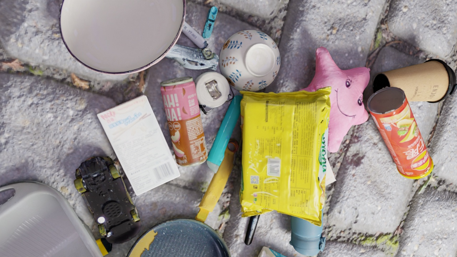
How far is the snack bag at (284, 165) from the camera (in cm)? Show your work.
Opposite edges: (325, 87), (319, 226)
Physical span parallel to the image plane ≈ 24.5 cm
Span in the image = √((325 − 319)² + (226 − 87)²) = 139 px
Focal length ≈ 330 px
Depth = focal length × physical span ÷ span in the image = 330 × 24.5 ÷ 139 = 58.2 cm
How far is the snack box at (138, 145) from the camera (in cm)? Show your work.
Opposite edges: (120, 104), (157, 186)
Physical span parallel to the image plane ≈ 15.5 cm
Span in the image = √((157 − 120)² + (186 − 104)²) = 90 px
Depth = focal length × physical span ÷ span in the image = 330 × 15.5 ÷ 90 = 56.8 cm
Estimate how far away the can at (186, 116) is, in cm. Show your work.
Opposite edges: (175, 78), (193, 165)
Physical span parallel to the image plane ≈ 15.2 cm
Span in the image = √((193 − 175)² + (165 − 78)²) = 89 px
Depth = focal length × physical span ÷ span in the image = 330 × 15.2 ÷ 89 = 56.4 cm
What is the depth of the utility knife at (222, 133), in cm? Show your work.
Opposite edges: (241, 95), (210, 168)
Physical span parallel to the image plane ≈ 14.7 cm
Span in the image = √((241 − 210)² + (168 − 95)²) = 79 px
Depth = focal length × physical span ÷ span in the image = 330 × 14.7 ÷ 79 = 61.4 cm
